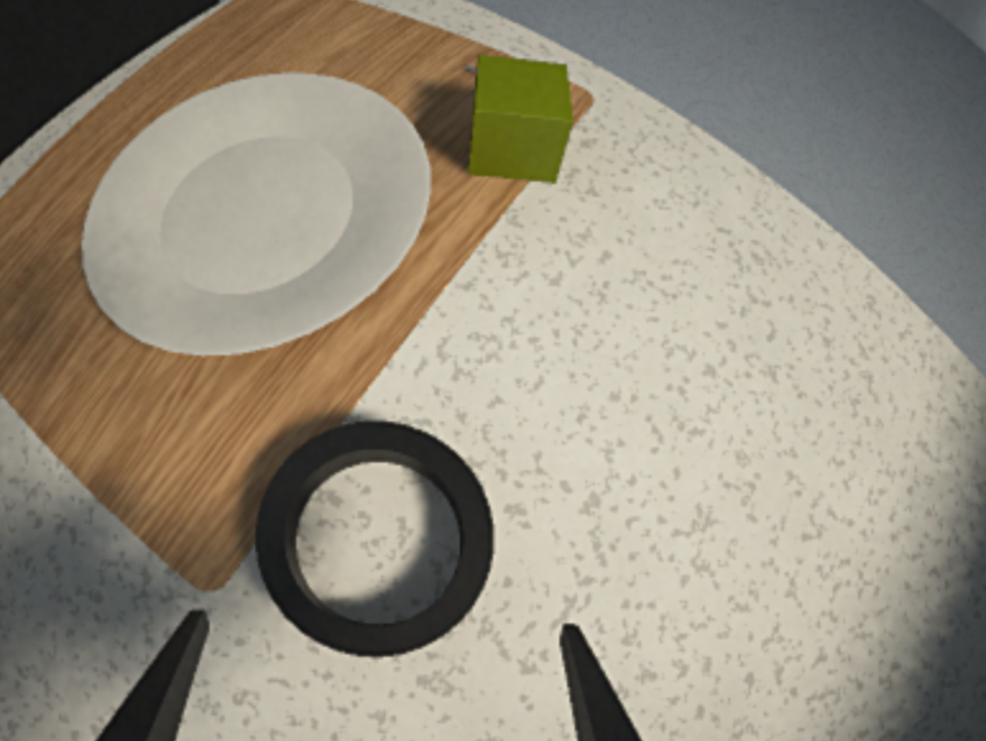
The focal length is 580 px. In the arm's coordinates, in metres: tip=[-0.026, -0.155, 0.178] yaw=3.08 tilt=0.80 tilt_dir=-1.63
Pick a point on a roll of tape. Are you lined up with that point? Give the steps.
Roll of tape: pixel (335, 461)
Going straight down, the gripper lands at: (399, 618)
Error right in the image ≈ -0.029 m
Error up in the image ≈ 0.068 m
Image right, in the arm's axes = (cos(yaw), sin(yaw)) = (cos(3.08), sin(3.08)) = (-0.998, 0.062)
Image up, in the arm's axes = (-sin(yaw), cos(yaw)) = (-0.062, -0.998)
Move = error right · image right + error up · image up = -0.029 · (-0.998, 0.062) + 0.068 · (-0.062, -0.998) = (0.025, -0.070) m
Goal = tip + move = (-0.026, -0.155) + (0.025, -0.070) = (-0.001, -0.225) m
Distance to move = √(0.025² + (-0.070)²) = 0.074 m
Lined up (within 0.02 m)? 0.074 ≥ 0.02, so no
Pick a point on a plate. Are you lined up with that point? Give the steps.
Plate: pixel (254, 213)
Going straight down, the gripper lands at: (399, 618)
Error right in the image ≈ -0.095 m
Error up in the image ≈ 0.218 m
Image right, in the arm's axes = (cos(yaw), sin(yaw)) = (cos(3.08), sin(3.08)) = (-0.998, 0.062)
Image up, in the arm's axes = (-sin(yaw), cos(yaw)) = (-0.062, -0.998)
Move = error right · image right + error up · image up = -0.095 · (-0.998, 0.062) + 0.218 · (-0.062, -0.998) = (0.081, -0.223) m
Goal = tip + move = (-0.026, -0.155) + (0.081, -0.223) = (0.055, -0.378) m
Distance to move = √(0.081² + (-0.223)²) = 0.237 m
Lined up (within 0.02 m)? 0.237 ≥ 0.02, so no
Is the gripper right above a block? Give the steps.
Block: pixel (519, 118)
Going straight down, the gripper lands at: (399, 618)
Error right in the image ≈ 0.056 m
Error up in the image ≈ 0.250 m
Image right, in the arm's axes = (cos(yaw), sin(yaw)) = (cos(3.08), sin(3.08)) = (-0.998, 0.062)
Image up, in the arm's axes = (-sin(yaw), cos(yaw)) = (-0.062, -0.998)
Move = error right · image right + error up · image up = 0.056 · (-0.998, 0.062) + 0.250 · (-0.062, -0.998) = (-0.071, -0.246) m
Goal = tip + move = (-0.026, -0.155) + (-0.071, -0.246) = (-0.097, -0.401) m
Distance to move = √((-0.071)² + (-0.246)²) = 0.256 m
Lined up (within 0.02 m)? 0.256 ≥ 0.02, so no
